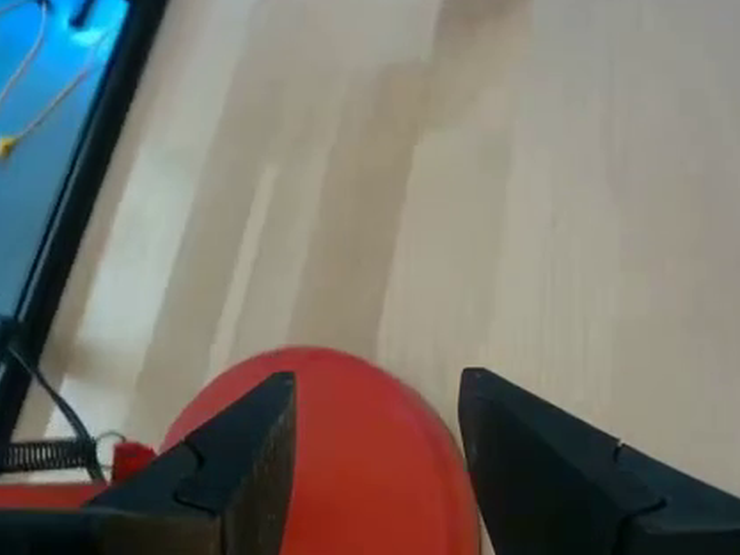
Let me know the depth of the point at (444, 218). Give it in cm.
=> 27.4
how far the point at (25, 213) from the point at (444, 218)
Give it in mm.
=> 2352
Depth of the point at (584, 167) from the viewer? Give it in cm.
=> 25.5
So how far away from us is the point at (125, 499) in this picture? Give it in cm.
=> 5.8
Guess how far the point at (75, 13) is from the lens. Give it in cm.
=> 265.3
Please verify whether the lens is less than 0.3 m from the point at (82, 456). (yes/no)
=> yes
